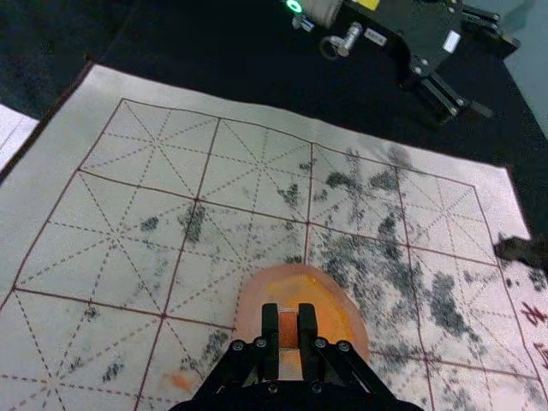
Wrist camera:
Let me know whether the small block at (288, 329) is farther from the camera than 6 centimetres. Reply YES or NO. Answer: YES
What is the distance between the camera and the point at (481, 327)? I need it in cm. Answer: 28.2 centimetres
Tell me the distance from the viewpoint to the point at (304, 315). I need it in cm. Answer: 15.7 centimetres
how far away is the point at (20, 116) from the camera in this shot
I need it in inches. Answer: 35.9 inches
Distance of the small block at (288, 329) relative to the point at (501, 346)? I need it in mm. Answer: 225 millimetres
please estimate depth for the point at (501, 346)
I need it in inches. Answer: 10.9 inches
